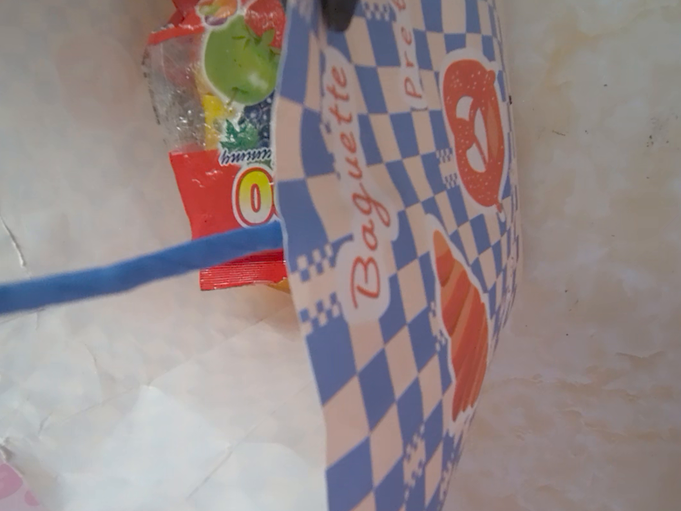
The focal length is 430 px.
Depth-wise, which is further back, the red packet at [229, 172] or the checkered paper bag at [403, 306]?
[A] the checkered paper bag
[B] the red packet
[B] the red packet
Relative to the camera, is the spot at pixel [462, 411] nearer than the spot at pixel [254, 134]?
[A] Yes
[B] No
[A] Yes
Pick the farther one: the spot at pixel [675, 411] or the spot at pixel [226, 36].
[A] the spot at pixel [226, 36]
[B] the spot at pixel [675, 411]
[B] the spot at pixel [675, 411]
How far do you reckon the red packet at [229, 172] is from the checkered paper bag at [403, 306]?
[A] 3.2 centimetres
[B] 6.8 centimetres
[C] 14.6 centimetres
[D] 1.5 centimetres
[C] 14.6 centimetres
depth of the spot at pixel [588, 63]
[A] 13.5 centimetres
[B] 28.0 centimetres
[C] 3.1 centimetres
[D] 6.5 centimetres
[B] 28.0 centimetres
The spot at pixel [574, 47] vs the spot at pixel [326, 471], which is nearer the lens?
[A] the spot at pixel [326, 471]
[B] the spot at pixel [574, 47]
[A] the spot at pixel [326, 471]
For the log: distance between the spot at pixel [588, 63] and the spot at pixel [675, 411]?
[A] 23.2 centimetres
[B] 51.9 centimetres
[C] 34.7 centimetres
[A] 23.2 centimetres
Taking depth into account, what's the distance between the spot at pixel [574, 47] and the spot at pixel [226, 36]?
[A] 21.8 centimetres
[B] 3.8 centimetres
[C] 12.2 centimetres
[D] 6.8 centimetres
[A] 21.8 centimetres
